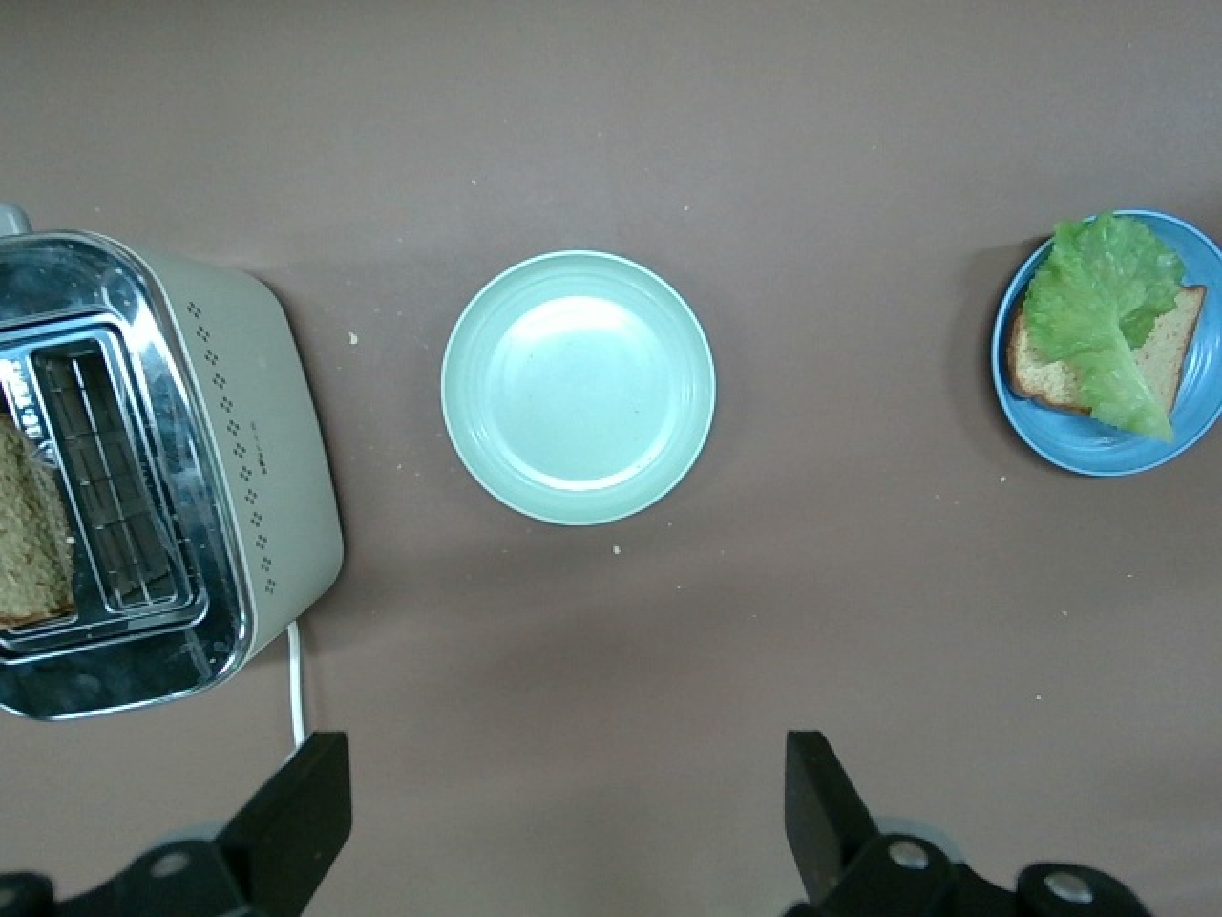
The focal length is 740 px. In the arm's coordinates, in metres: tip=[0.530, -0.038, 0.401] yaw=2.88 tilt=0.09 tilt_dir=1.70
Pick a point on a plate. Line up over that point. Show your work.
Plate: pixel (579, 386)
Spot straight below the gripper: (585, 459)
Offset right in the picture: about -0.004 m
Offset up in the picture: about 0.055 m
Picture right, in the arm's axes = (cos(yaw), sin(yaw)) = (cos(2.88), sin(2.88)) = (-0.966, 0.259)
Picture up, in the arm's axes = (-sin(yaw), cos(yaw)) = (-0.259, -0.966)
Move = offset right * picture right + offset up * picture up = -0.004 * (-0.966, 0.259) + 0.055 * (-0.259, -0.966) = (-0.010, -0.054) m
New position = tip + move = (0.530, -0.038) + (-0.010, -0.054) = (0.520, -0.092) m
Distance to move = sqrt((-0.010)^2 + (-0.054)^2) = 0.055 m
Lined up already (within 0.02 m)? 0.055 >= 0.02, so no
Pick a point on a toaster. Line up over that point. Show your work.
Toaster: pixel (155, 377)
Spot straight below the gripper: (585, 459)
Offset right in the picture: about -0.214 m
Offset up in the picture: about 0.075 m
Picture right, in the arm's axes = (cos(yaw), sin(yaw)) = (cos(2.88), sin(2.88)) = (-0.966, 0.259)
Picture up, in the arm's axes = (-sin(yaw), cos(yaw)) = (-0.259, -0.966)
Move = offset right * picture right + offset up * picture up = -0.214 * (-0.966, 0.259) + 0.075 * (-0.259, -0.966) = (0.187, -0.128) m
New position = tip + move = (0.530, -0.038) + (0.187, -0.128) = (0.717, -0.166) m
Distance to move = sqrt(0.187^2 + (-0.128)^2) = 0.227 m
Lined up already (within 0.02 m)? 0.227 >= 0.02, so no
